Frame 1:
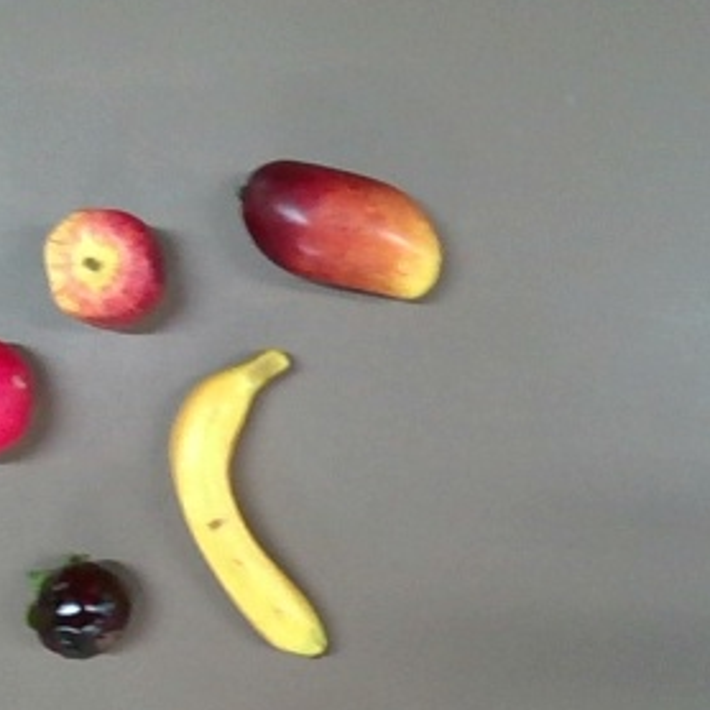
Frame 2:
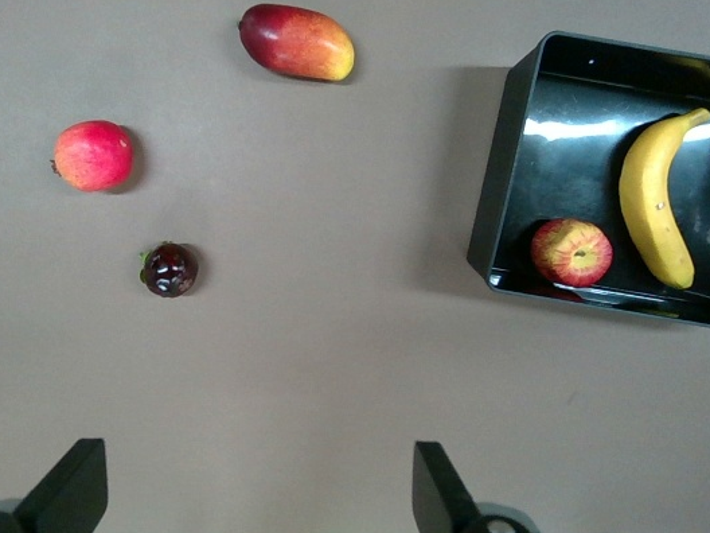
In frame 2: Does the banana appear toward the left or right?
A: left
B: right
B
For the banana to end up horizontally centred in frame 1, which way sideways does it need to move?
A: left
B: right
B
